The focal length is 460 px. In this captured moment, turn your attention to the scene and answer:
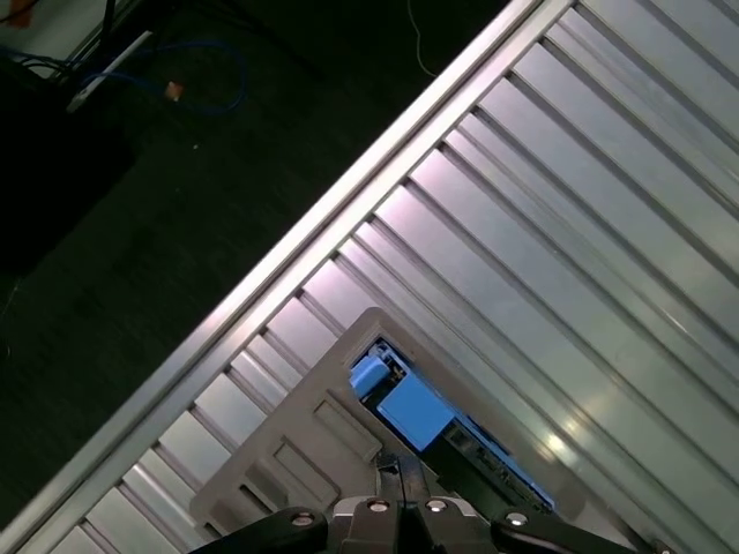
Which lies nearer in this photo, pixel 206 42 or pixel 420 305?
pixel 420 305

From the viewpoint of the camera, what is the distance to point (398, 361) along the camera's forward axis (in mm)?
205

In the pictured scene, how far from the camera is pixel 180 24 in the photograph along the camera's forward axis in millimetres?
1218

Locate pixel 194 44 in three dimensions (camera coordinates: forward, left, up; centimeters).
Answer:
(121.6, 47.2, 64.1)

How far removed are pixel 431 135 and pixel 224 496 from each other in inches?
12.31

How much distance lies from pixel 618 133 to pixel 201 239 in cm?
104.1

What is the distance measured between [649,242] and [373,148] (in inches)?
8.91

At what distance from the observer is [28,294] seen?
1.18 m

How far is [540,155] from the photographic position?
356mm

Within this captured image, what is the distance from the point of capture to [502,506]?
0.622ft

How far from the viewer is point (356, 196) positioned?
14.03 inches

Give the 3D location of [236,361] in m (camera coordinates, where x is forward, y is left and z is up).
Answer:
(0.349, 0.102, -0.061)

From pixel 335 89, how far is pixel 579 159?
976 mm

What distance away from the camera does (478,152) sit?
35.7 centimetres

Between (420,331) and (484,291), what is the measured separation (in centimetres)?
5.8

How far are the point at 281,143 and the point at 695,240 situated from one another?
1029mm

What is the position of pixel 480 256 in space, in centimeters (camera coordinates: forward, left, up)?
(35.3, -8.5, 2.0)

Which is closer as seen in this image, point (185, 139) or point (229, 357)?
point (229, 357)

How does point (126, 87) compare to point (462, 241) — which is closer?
point (462, 241)

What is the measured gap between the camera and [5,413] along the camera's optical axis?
1.17 meters

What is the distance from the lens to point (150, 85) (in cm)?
121.1
